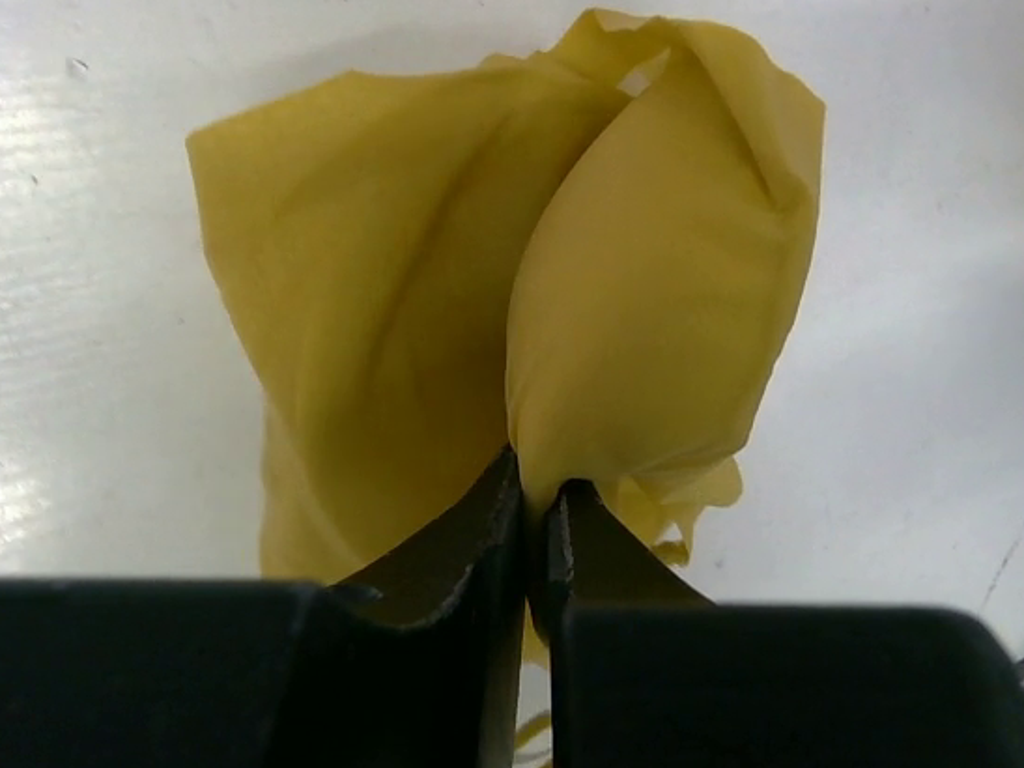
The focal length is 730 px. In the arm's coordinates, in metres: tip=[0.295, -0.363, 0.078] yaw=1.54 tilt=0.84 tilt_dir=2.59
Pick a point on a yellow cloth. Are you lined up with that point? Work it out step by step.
Yellow cloth: at (576, 221)
Spot straight below the gripper: (469, 419)
Gap right in the image ≈ -0.002 m
Gap up in the image ≈ 0.047 m
Image right, in the arm's axes = (cos(yaw), sin(yaw)) = (cos(1.54), sin(1.54)) = (0.031, 1.000)
Image up, in the arm's axes = (-sin(yaw), cos(yaw)) = (-1.000, 0.031)
Move = gap right × image right + gap up × image up = -0.002 × (0.031, 1.000) + 0.047 × (-1.000, 0.031) = (-0.047, -0.001) m
Target = tip + move = (0.295, -0.363) + (-0.047, -0.001) = (0.248, -0.364) m
Length of the move = √((-0.047)² + (-0.001)²) = 0.047 m
Lined up (within 0.02 m)? 0.047 ≥ 0.02, so no
